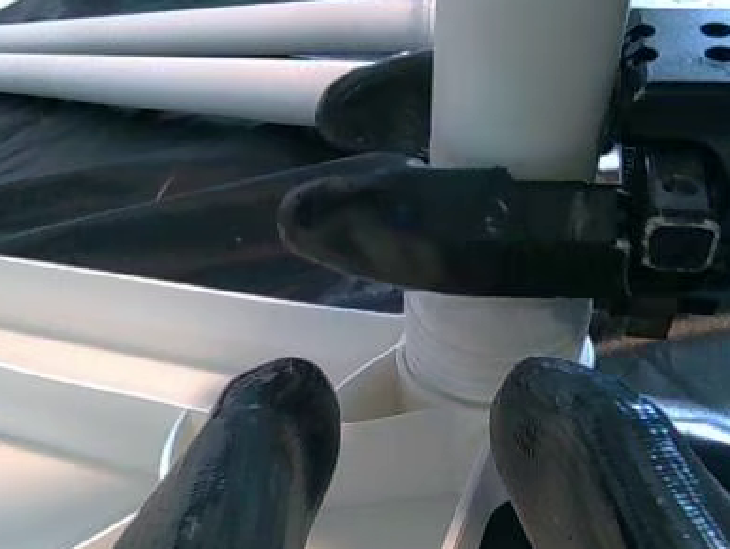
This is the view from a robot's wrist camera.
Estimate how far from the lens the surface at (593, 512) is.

The depth is 2.7 inches.

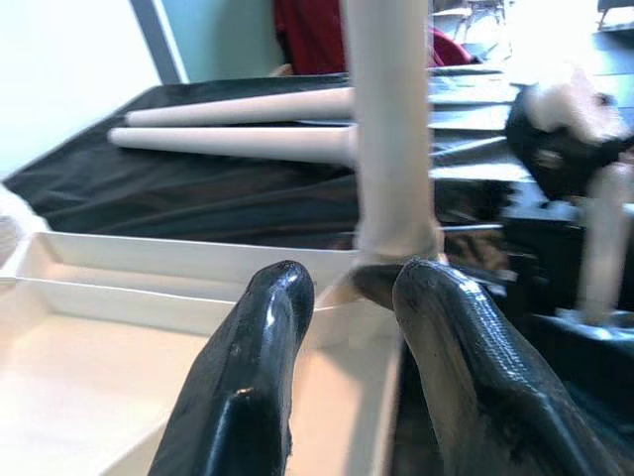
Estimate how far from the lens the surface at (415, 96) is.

The depth is 6.4 inches.

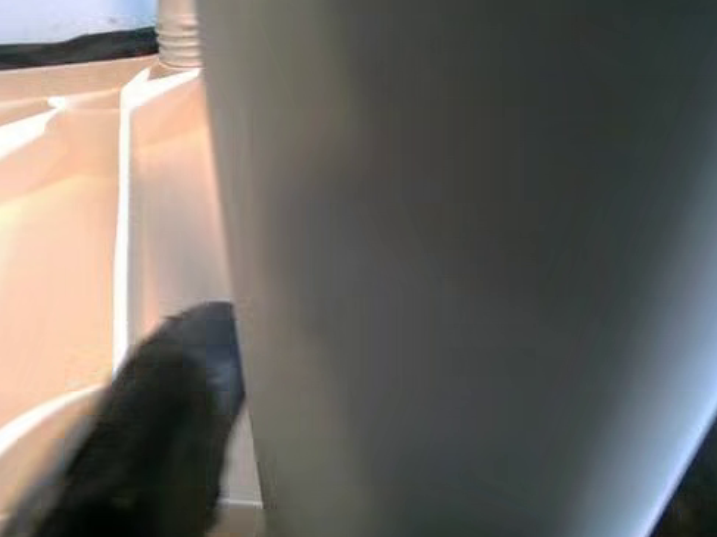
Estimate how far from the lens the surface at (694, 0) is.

The depth is 1.5 inches.

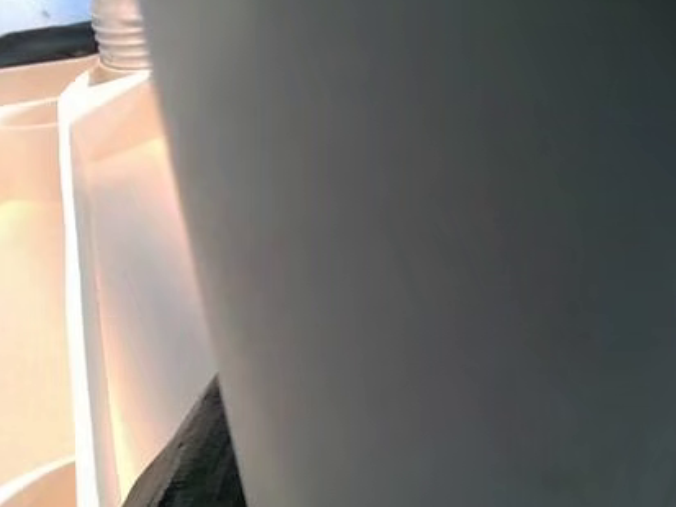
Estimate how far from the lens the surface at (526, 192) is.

The depth is 1.8 inches.

